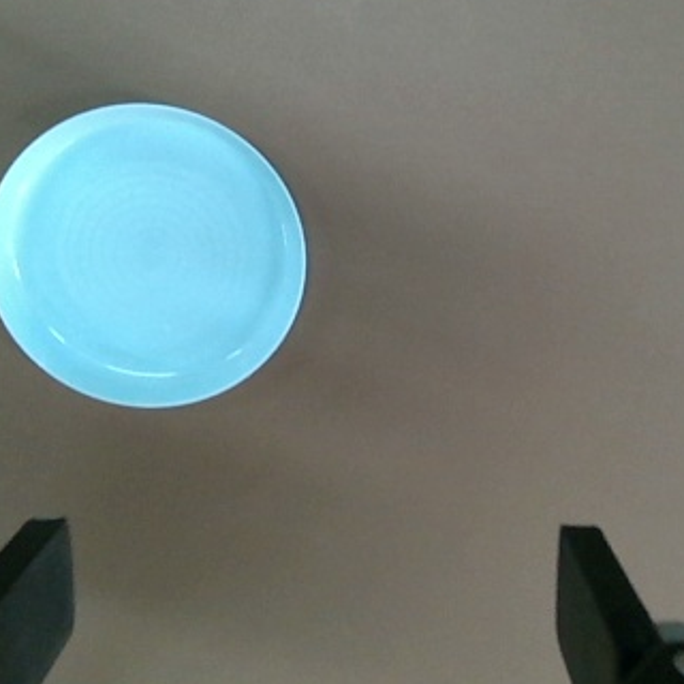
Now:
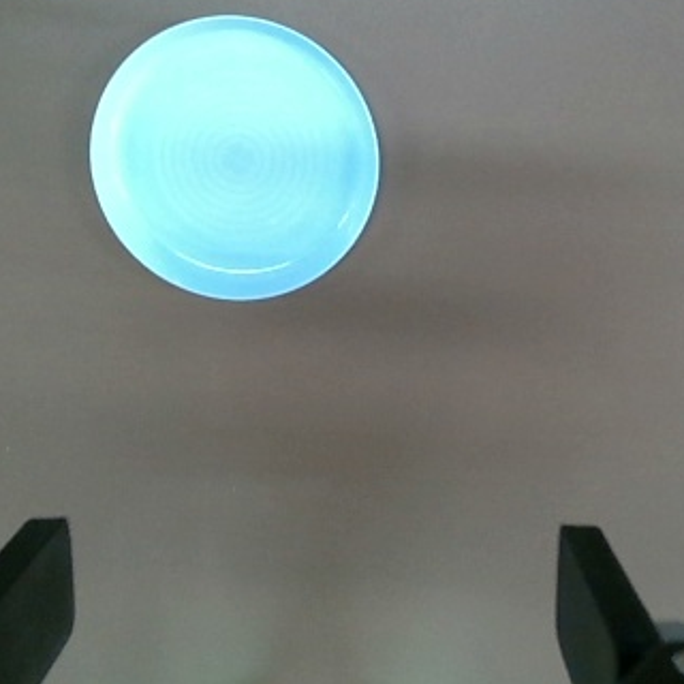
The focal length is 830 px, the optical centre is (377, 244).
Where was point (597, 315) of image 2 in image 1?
[458, 509]
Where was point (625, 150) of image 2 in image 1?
[535, 363]
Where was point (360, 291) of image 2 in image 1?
[232, 421]
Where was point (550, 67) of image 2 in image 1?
[493, 264]
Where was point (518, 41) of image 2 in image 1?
[471, 230]
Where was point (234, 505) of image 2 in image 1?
hidden
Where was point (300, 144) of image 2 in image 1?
[221, 259]
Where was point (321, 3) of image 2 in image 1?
[292, 128]
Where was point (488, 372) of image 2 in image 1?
[334, 536]
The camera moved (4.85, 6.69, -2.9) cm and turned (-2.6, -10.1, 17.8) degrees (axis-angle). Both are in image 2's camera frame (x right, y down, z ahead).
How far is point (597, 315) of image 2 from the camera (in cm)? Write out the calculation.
In image 1: (458, 509)
Lens distortion: small
With the camera's turn undone = (458, 509) rotated by (2.6, 10.1, -17.8) degrees = (680, 417)
Shift in y = 417 - 315 = 102 px
Pixels from centre = 417 - 244 = 173 px
Depth = (focal length * move down - pixels from centre * move ahead) / shift = (830 * 6.69 - 173 * (-2.9)) / 102 = (5552.7 - (-501.7)) / 102 = 6054.4 / 102 = 59.4 cm
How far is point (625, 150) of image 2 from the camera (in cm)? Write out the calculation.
In image 1: (535, 363)
Lens distortion: small
With the camera's turn undone = (535, 363) rotated by (2.6, 10.1, -17.8) degrees = (715, 251)
Shift in y = 251 - 150 = 101 px
Pixels from centre = 251 - 244 = 7 px
Depth = (focal length * move down - pixels from centre * move ahead) / shift = (830 * 6.69 - 7 * (-2.9)) / 101 = (5552.7 - (-20.3)) / 101 = 5573 / 101 = 55.2 cm
